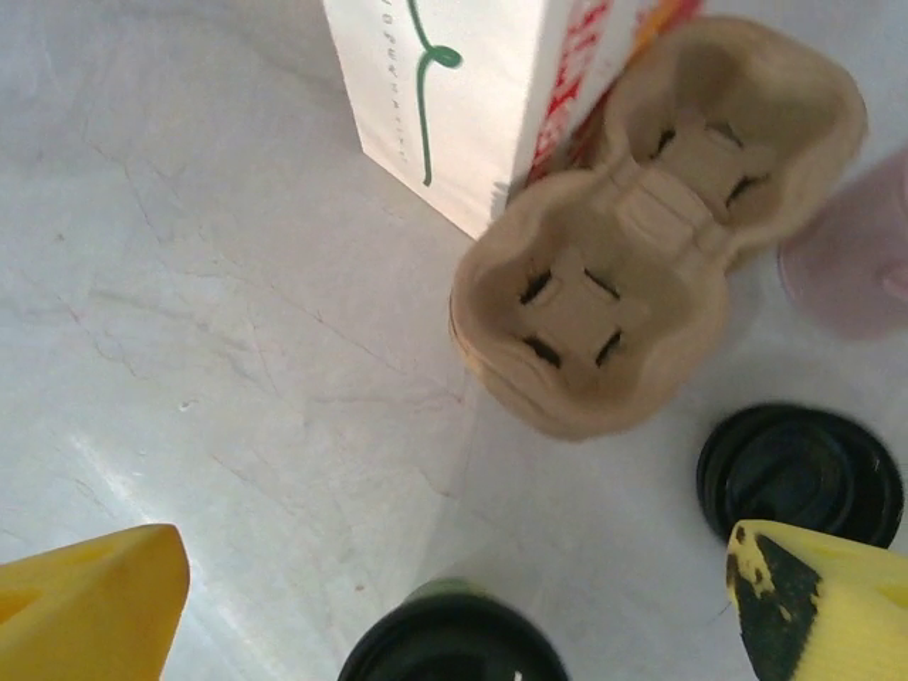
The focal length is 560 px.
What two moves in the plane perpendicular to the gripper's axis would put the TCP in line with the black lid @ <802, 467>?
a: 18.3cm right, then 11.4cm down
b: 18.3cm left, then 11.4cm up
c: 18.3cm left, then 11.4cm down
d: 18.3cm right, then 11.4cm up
a
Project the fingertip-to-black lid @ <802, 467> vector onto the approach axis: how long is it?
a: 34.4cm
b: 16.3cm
b
